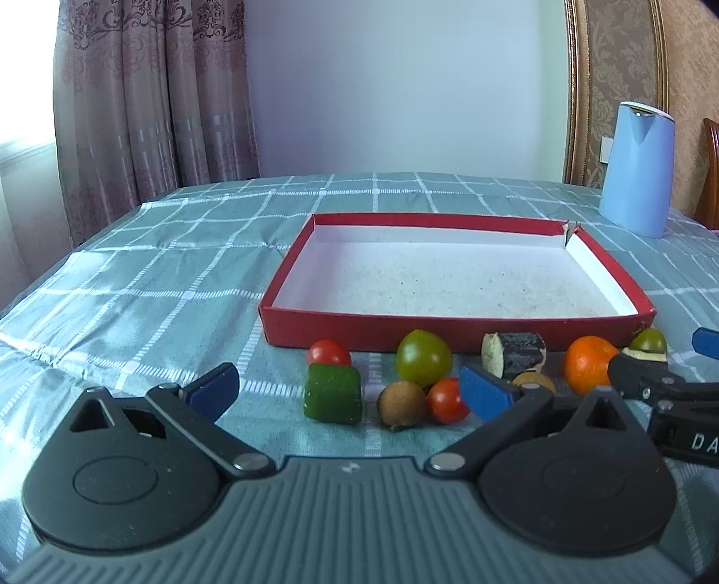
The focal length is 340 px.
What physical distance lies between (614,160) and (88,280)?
33.62 inches

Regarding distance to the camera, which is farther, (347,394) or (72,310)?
(72,310)

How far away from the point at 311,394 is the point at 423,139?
115.2 centimetres

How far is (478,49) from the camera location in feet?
2.883

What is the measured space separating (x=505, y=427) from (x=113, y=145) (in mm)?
1057

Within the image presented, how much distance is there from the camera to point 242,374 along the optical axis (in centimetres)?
21.1

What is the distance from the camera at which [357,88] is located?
1089 mm

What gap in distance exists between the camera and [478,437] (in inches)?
2.69

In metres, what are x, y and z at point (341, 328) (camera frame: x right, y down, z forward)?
(-0.006, 0.029, 0.215)

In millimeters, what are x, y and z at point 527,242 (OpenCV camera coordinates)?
(212, -50, 358)

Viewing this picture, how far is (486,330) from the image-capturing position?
0.203 meters

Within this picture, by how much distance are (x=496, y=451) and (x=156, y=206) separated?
0.705 meters

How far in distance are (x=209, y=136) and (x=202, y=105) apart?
0.426 feet

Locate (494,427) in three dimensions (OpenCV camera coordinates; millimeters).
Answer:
(36, 35, 72)

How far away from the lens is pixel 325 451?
0.509ft

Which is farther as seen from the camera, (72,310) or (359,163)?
(359,163)

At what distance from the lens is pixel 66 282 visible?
0.332 m

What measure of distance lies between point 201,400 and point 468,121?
3.966 feet

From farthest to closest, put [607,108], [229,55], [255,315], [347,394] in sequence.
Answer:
1. [229,55]
2. [607,108]
3. [255,315]
4. [347,394]

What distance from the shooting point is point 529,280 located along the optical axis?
30.0cm

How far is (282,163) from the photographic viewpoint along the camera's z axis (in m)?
1.335

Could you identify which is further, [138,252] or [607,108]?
[607,108]

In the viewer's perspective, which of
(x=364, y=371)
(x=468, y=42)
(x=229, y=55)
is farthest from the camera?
(x=229, y=55)
